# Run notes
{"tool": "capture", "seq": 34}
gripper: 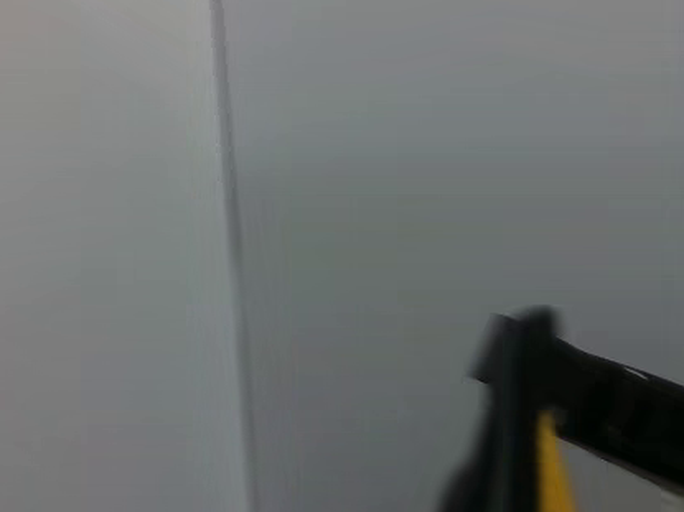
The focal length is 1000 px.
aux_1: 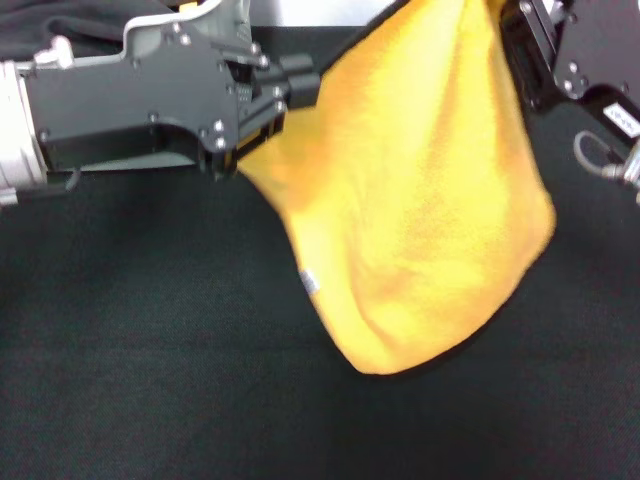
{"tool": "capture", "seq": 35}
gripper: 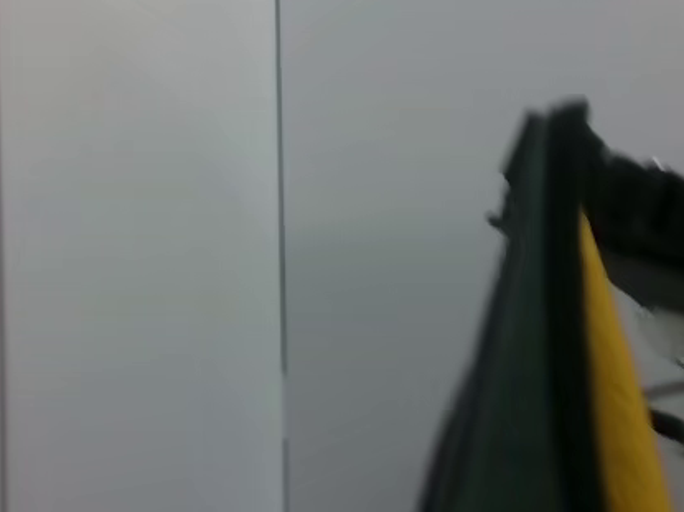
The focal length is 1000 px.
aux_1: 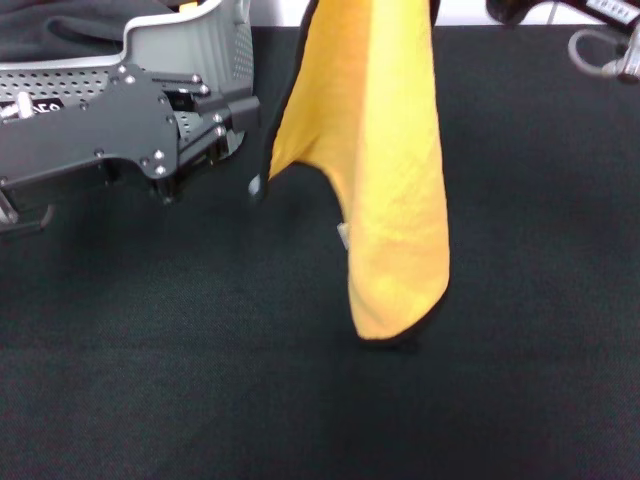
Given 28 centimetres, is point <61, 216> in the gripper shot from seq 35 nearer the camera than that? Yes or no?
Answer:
No
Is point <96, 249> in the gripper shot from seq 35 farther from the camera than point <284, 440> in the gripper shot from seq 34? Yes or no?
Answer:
No
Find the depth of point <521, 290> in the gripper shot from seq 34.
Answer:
Approx. 81.2 centimetres
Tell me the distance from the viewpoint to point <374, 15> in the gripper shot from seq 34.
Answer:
Approx. 78.9 centimetres
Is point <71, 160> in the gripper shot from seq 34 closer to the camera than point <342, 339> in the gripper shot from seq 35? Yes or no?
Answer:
Yes
